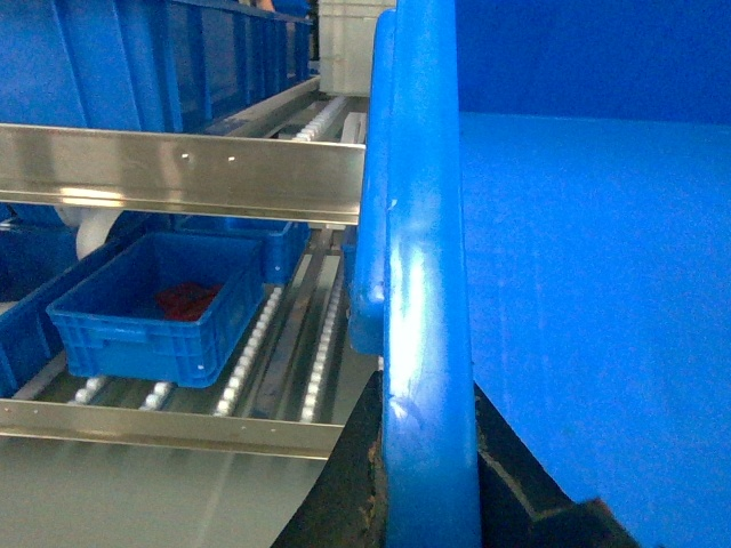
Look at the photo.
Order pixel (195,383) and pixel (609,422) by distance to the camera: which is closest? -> pixel (609,422)
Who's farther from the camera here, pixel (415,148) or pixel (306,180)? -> pixel (306,180)
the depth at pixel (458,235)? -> approx. 8.8 centimetres
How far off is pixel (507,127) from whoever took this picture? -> approx. 28.2 centimetres
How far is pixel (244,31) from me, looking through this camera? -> approx. 80.5 centimetres
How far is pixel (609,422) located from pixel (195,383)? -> approx. 87.7 centimetres
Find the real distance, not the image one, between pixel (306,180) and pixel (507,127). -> approx. 32.9 centimetres
